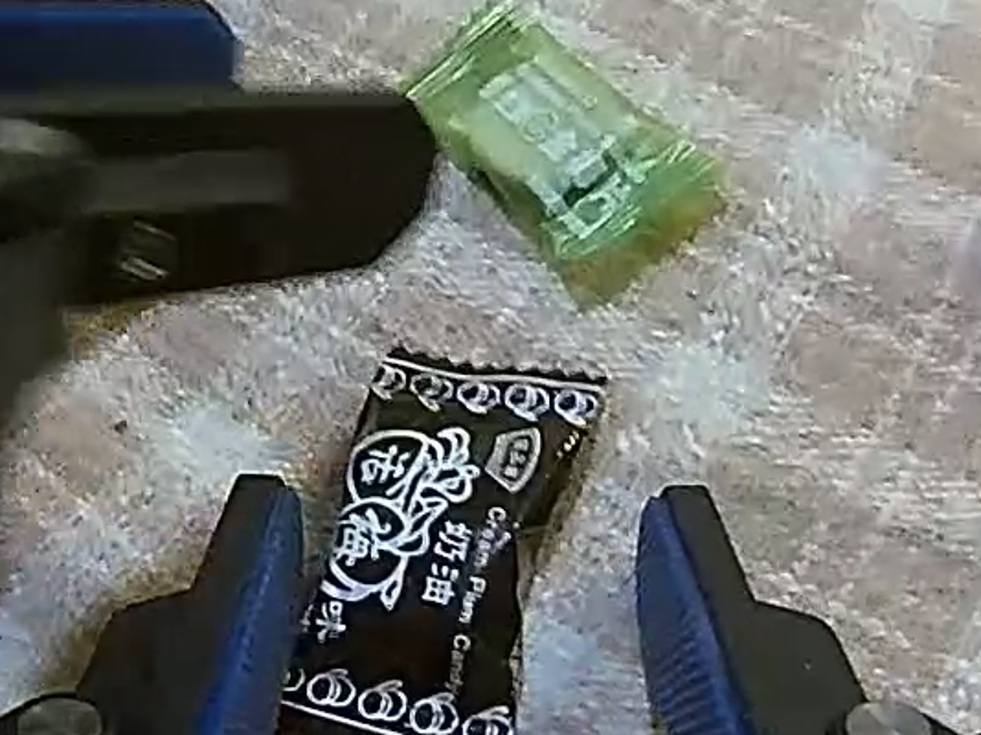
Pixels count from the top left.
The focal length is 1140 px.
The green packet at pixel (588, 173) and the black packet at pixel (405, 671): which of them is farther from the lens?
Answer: the green packet
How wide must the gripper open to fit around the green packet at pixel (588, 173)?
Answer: 2.3 centimeters
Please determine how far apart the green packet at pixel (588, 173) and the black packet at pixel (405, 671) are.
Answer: 7.0 centimeters
